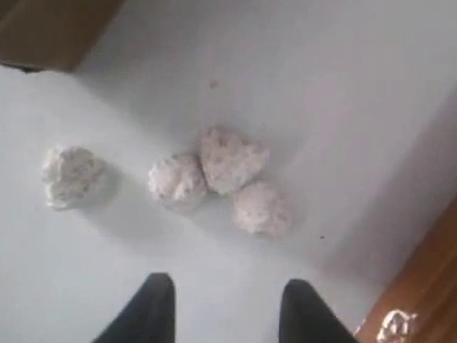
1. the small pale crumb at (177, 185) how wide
Approx. 1.7 cm.
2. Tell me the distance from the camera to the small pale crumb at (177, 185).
Approx. 15.9 cm.
